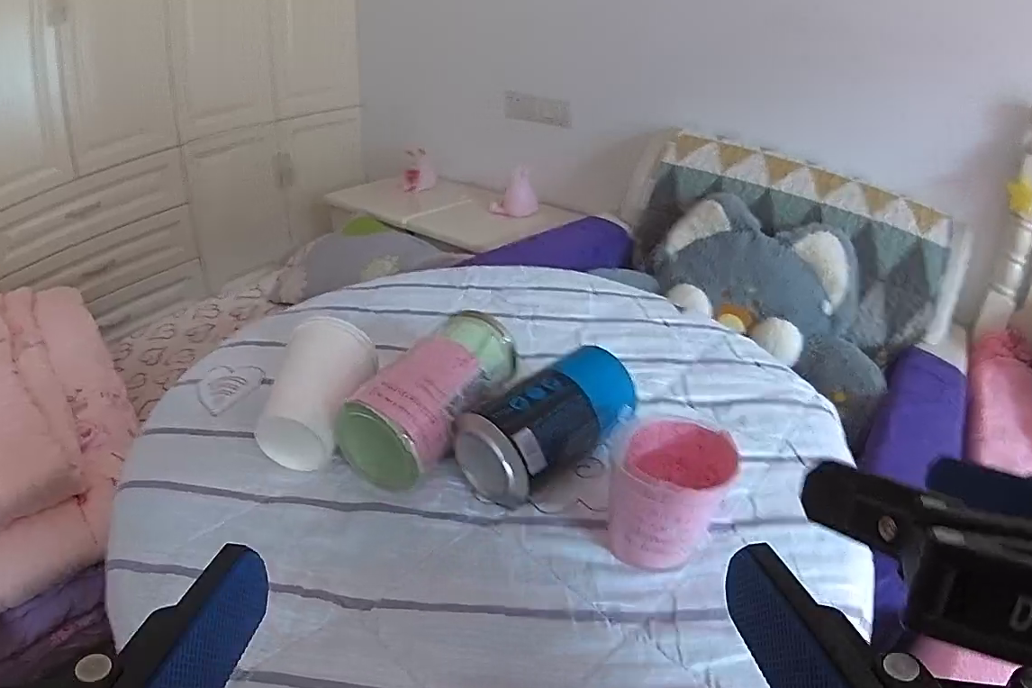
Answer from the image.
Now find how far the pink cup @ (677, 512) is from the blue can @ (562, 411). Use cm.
9.8cm
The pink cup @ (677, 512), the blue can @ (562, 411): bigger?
the blue can
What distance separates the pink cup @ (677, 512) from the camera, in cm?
26.4cm
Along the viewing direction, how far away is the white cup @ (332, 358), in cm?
37.5cm
